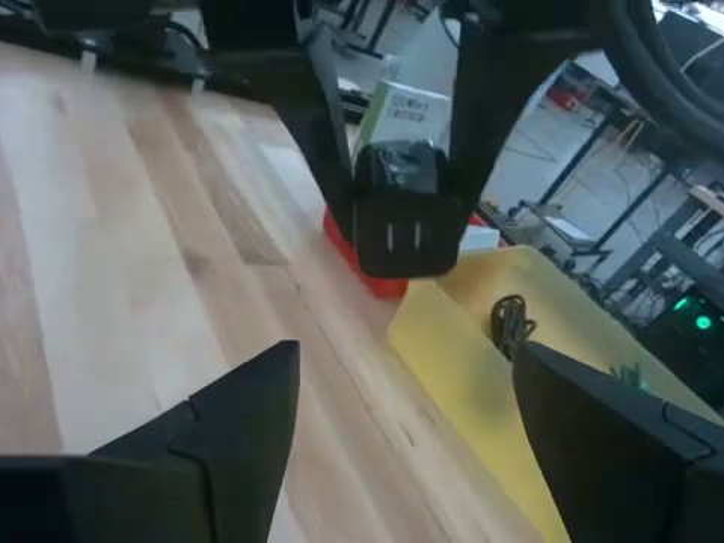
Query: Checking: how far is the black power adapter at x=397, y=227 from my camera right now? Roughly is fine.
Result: 15cm
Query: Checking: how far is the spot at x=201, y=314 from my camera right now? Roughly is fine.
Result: 30cm
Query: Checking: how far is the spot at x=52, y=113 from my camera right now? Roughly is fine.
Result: 38cm
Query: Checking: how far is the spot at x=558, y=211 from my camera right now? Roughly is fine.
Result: 332cm
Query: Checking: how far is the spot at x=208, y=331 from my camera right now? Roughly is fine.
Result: 29cm
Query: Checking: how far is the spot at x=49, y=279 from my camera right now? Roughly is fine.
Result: 27cm
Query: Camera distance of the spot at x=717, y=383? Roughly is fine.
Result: 236cm
